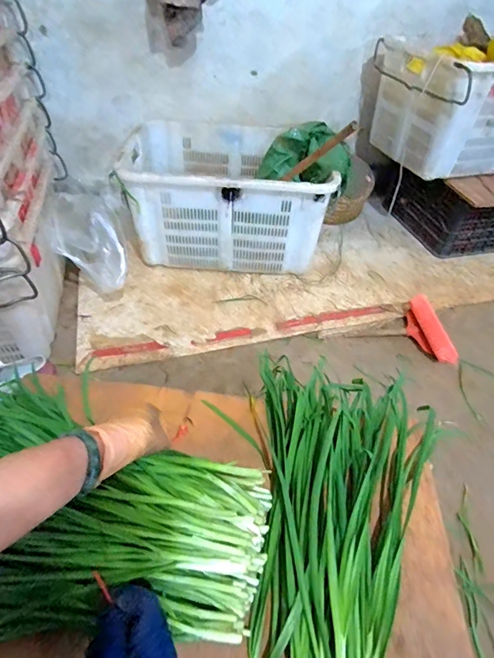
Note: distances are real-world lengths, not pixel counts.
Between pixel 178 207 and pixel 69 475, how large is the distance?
0.971 metres

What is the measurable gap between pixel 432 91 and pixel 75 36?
43.23 inches

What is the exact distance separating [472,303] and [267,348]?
71.1 cm

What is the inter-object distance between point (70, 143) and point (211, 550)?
4.712 feet

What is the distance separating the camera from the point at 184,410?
0.594m

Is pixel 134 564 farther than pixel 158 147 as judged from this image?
No

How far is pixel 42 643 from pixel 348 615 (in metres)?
0.302

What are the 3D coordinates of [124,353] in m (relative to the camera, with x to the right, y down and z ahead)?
(-0.342, 0.067, 1.095)

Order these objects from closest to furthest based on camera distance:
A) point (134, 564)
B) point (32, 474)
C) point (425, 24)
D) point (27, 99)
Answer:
point (32, 474), point (134, 564), point (27, 99), point (425, 24)

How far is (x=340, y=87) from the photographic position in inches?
61.34

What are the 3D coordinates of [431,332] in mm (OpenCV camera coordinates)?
(542, 9, 1153)

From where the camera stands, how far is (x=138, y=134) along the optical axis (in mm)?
1357

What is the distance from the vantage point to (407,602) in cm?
43.6

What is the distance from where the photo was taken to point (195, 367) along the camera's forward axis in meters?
1.088

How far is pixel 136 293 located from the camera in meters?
1.281

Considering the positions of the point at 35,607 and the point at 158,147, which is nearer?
the point at 35,607

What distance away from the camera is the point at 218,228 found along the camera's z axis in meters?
1.232

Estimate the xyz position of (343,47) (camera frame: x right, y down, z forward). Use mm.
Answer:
(361, -1052, 1467)

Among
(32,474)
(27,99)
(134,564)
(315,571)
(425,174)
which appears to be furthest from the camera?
(425,174)

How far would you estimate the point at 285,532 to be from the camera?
45.4 centimetres

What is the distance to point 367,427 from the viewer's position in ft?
1.890

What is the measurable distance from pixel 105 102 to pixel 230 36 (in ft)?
1.563

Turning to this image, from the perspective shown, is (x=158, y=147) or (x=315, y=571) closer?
(x=315, y=571)
